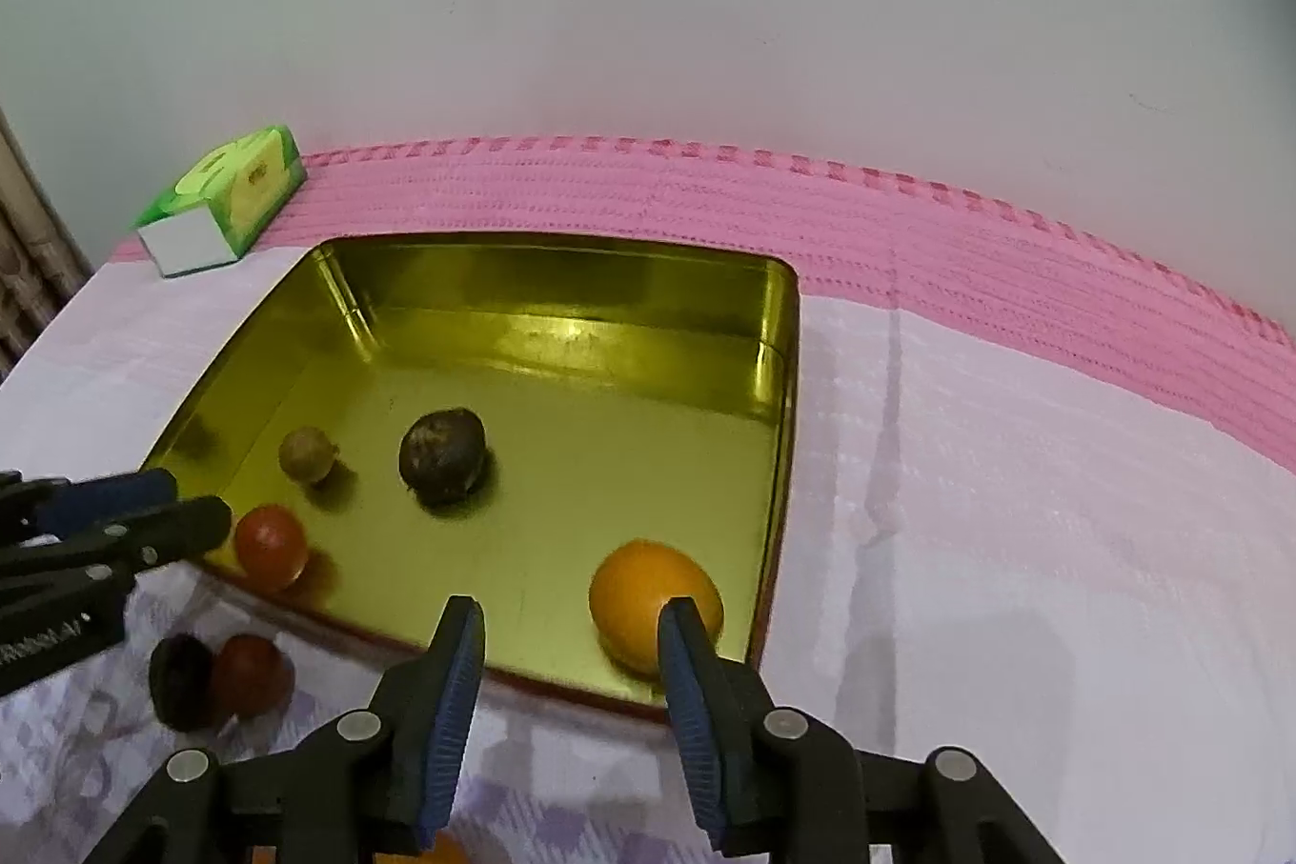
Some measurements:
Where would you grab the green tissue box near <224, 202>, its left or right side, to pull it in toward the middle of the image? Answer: Right.
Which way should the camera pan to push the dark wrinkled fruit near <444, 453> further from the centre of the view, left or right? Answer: Right.
